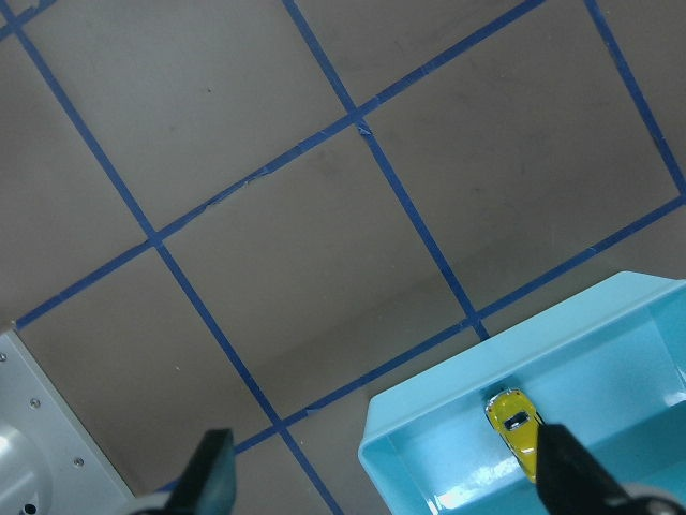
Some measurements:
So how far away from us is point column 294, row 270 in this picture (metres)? 0.512 m
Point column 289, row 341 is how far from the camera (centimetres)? 52.5 cm
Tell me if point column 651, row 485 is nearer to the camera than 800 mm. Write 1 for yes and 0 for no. 1
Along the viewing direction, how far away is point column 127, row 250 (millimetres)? 515 mm
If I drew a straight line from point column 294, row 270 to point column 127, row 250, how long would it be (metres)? 0.175 m
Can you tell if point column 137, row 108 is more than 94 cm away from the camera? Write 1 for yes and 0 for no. 0
